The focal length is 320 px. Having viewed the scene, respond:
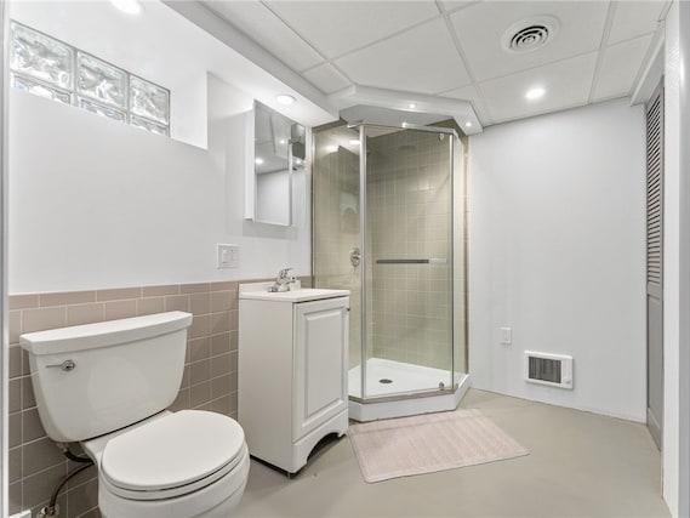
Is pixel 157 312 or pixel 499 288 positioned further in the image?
pixel 499 288

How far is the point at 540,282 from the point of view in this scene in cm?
234

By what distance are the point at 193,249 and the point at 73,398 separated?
0.76 m

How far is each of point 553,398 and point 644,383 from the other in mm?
543

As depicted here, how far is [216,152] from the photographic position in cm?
177

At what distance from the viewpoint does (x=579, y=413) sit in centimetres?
214

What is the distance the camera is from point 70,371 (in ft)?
3.63

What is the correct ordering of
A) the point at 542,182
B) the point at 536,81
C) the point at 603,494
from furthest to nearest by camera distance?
the point at 542,182, the point at 536,81, the point at 603,494

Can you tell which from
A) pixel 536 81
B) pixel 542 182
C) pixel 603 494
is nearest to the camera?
pixel 603 494

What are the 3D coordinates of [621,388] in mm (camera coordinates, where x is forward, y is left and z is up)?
(2047, -1834, -860)

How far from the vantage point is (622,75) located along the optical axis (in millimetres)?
1796

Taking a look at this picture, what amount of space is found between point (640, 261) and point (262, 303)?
2363 mm

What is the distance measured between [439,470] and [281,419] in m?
0.83

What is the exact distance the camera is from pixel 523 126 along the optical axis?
7.83 feet

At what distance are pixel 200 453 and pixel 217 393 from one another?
0.75 metres

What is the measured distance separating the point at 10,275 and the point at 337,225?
5.92ft

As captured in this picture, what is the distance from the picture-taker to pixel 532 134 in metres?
2.35

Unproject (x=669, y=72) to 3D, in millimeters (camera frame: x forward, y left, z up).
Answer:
(1251, -1327, 761)

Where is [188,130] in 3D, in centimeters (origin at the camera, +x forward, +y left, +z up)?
(177, 84, 69)

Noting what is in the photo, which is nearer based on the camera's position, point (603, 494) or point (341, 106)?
point (603, 494)

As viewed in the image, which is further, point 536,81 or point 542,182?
point 542,182

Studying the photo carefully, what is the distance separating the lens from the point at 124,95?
1627mm

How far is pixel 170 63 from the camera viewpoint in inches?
63.7
